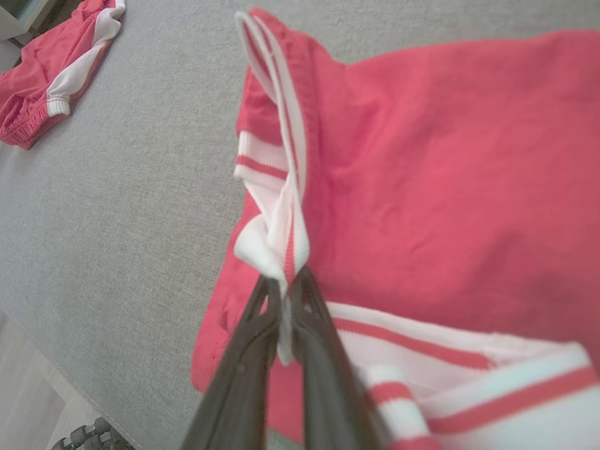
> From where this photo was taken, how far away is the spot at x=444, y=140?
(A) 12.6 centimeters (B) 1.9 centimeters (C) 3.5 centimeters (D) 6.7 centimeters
A
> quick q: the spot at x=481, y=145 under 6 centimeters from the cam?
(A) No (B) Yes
A
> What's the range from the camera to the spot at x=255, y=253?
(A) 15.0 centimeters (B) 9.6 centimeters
B
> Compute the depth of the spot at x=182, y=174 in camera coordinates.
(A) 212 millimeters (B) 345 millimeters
A
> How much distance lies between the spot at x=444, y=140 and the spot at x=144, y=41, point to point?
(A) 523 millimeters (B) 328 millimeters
B
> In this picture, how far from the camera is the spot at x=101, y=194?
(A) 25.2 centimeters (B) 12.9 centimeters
A
